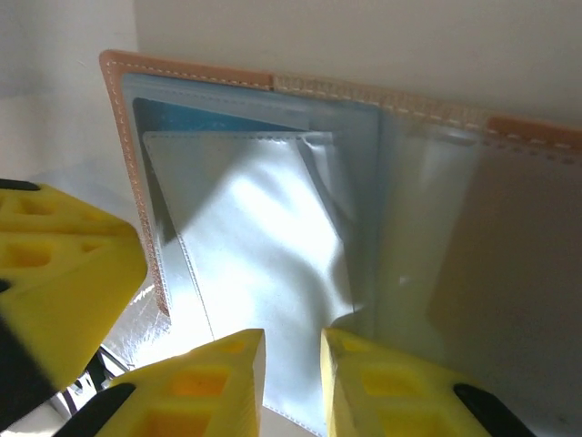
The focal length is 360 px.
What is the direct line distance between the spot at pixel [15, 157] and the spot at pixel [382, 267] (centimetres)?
21.0
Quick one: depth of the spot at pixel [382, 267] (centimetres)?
8.0
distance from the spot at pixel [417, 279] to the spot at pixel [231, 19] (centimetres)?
6.9
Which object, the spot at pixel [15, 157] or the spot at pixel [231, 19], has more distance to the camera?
spot at pixel [15, 157]
